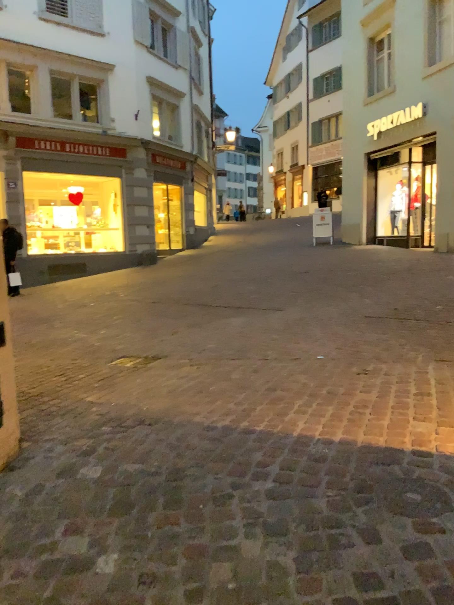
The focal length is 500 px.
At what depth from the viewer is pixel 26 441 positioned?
9.31ft

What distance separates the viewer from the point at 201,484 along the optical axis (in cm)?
226

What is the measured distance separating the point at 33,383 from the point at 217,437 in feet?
6.78

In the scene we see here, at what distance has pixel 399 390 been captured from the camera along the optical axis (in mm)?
3305

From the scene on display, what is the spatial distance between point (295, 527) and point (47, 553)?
93 cm

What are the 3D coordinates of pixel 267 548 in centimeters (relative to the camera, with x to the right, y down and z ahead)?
(15, 91, 180)

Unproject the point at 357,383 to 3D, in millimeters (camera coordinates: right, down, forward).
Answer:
(920, 611, 3525)

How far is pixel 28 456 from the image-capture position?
2.66m

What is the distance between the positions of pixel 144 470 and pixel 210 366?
1.94 meters

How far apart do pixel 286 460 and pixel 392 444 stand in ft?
1.82

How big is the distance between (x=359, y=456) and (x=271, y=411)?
76 cm

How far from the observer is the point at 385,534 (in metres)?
1.83

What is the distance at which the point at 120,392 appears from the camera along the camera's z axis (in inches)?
147

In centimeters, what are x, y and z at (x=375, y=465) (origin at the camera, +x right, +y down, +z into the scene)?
(69, 78, 230)

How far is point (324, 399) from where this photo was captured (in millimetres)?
3240

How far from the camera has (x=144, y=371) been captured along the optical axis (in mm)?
4324

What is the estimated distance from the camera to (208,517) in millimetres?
2002
